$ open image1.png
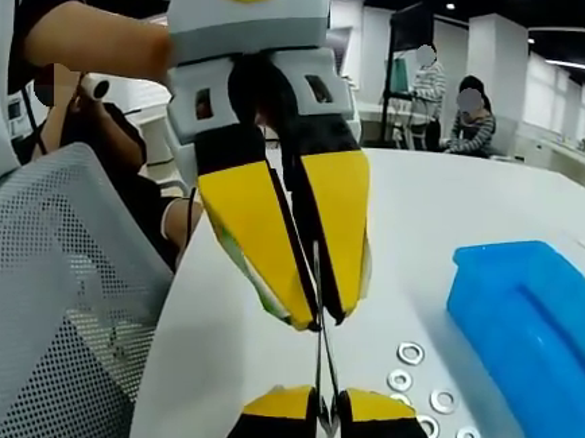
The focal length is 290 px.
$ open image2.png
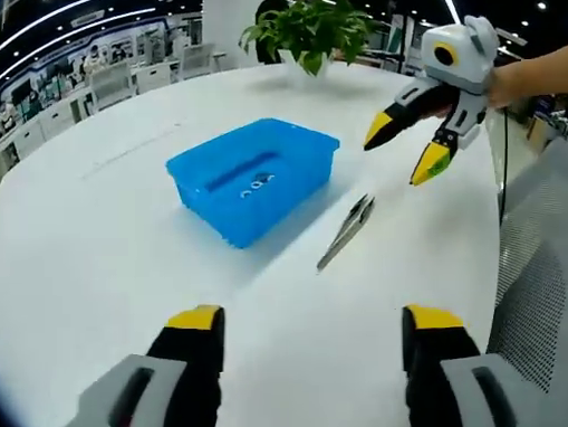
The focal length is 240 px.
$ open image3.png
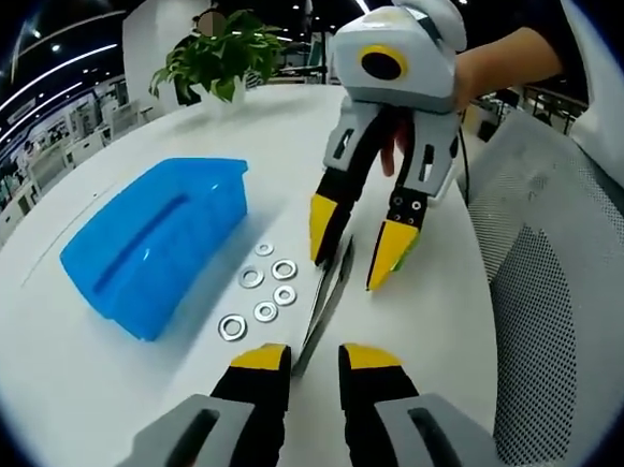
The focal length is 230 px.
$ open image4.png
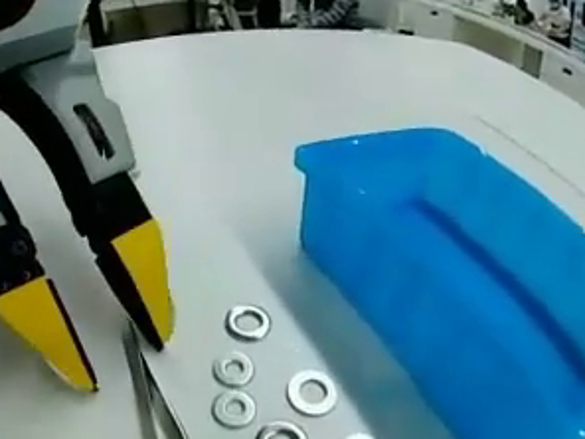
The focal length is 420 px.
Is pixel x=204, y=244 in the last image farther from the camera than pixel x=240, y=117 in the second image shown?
No

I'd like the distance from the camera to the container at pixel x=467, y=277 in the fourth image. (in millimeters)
215 millimetres

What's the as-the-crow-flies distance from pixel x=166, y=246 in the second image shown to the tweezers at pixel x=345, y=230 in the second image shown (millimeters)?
178 millimetres

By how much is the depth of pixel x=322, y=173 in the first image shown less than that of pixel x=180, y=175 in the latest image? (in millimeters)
183 millimetres

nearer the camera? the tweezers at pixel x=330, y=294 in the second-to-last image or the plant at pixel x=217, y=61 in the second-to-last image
The tweezers

